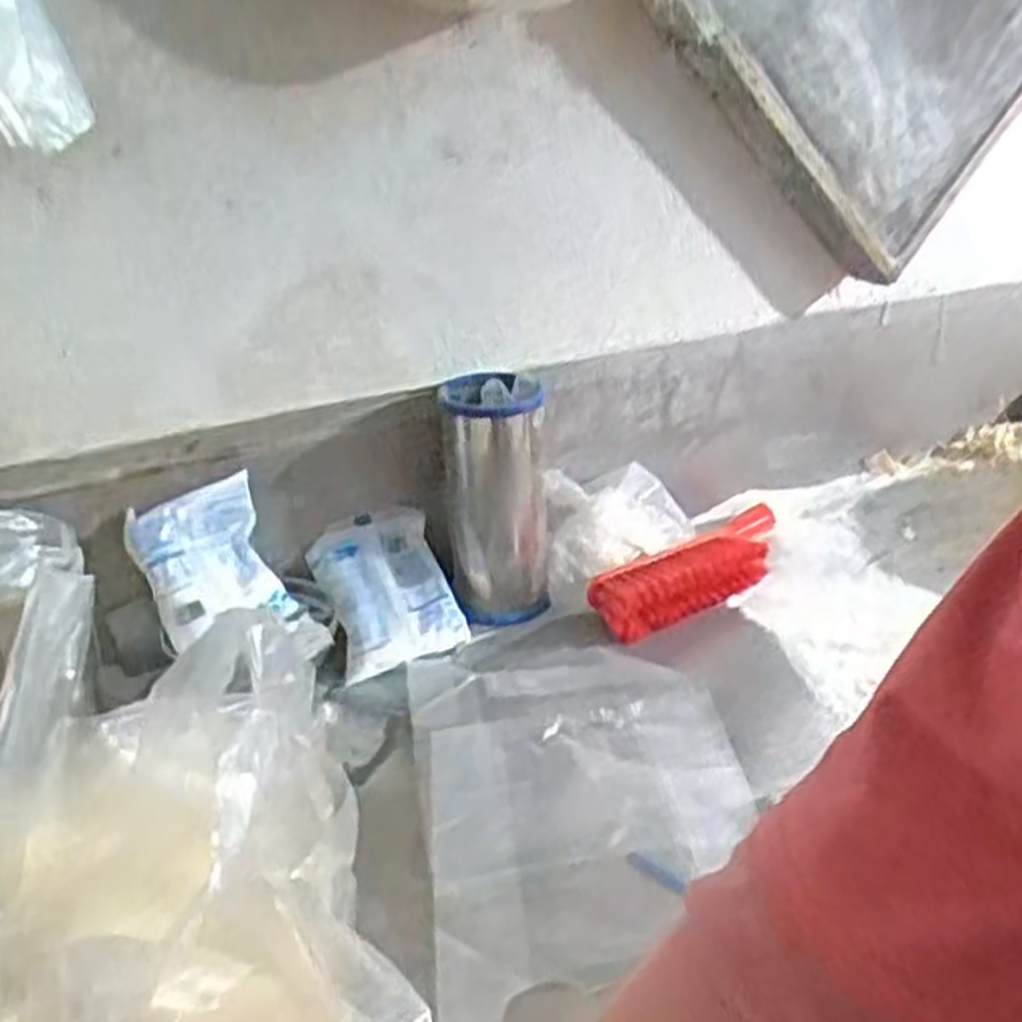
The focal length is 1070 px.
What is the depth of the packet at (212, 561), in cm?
91.5
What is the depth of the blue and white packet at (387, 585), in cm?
96.8
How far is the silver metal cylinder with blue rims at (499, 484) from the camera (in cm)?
98.1
